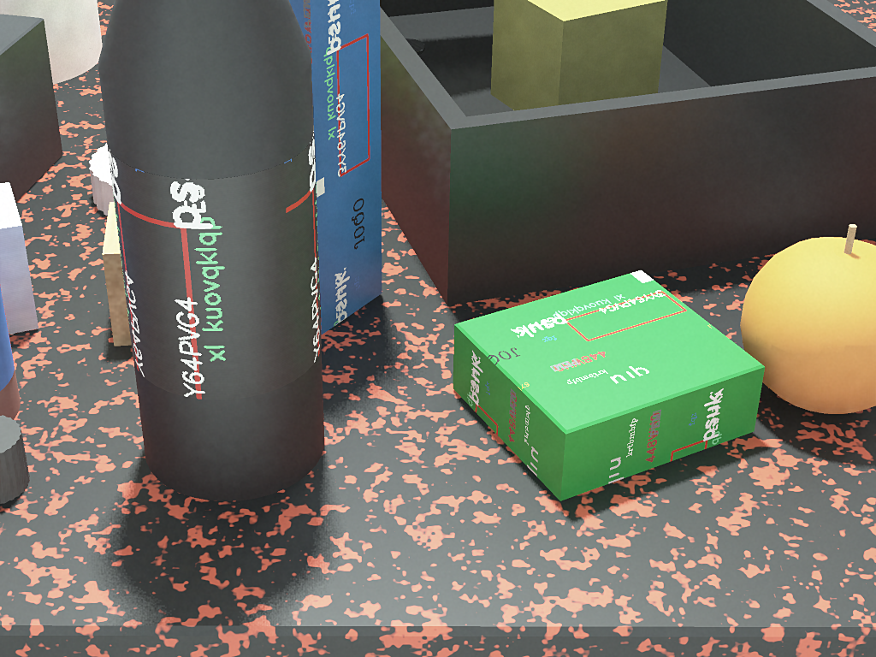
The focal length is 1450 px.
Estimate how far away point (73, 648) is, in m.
0.417
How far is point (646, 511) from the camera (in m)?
0.461
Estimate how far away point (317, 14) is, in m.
0.476
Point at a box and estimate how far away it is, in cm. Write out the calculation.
Pixel: (605, 381)
Edge pixels: (484, 421), (723, 335)
Size in the image = √((723 - 484)² + (421 - 335)²) = 254 px
True size ≈ 8.6 cm
Depth = focal length × true size / size in the image = 1450 × 8.6 / 254 = 49.1 cm
